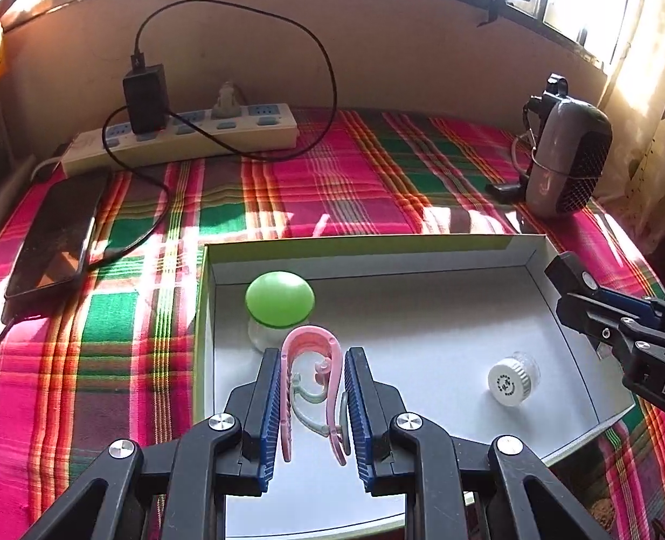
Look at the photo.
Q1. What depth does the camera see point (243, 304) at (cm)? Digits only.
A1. 18.6

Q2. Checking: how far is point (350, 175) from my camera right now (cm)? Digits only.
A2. 29.9

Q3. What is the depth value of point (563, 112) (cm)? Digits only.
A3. 22.5

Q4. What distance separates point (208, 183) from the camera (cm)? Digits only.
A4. 26.8

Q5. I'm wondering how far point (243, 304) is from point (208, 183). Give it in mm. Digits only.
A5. 138

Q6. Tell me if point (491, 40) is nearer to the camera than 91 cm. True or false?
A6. True

